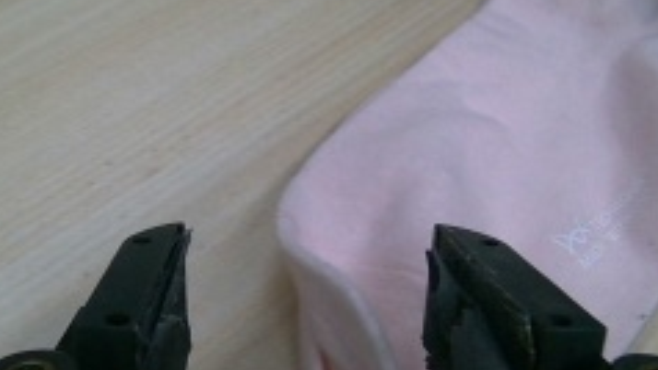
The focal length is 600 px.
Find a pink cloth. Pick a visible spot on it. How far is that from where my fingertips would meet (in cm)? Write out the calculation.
Where the fingertips would meet: pixel (311, 277), depth ≈ 11.2 cm
Pink cloth: pixel (604, 98), depth ≈ 16.9 cm
Ahead = object depth - fingertip depth = 16.9 - 11.2 = 5.7 cm
Right of the fingertips ≈ 8.9 cm
Down from the fingertips ≈ -4.8 cm
Total distance = sqrt(ahead^2 + right^2 + down^2) = sqrt(5.7^2 + 8.9^2 + (-4.8)^2) = 11.6 cm
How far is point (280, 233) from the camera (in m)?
0.13
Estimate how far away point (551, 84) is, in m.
0.17
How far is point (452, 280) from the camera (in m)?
0.09
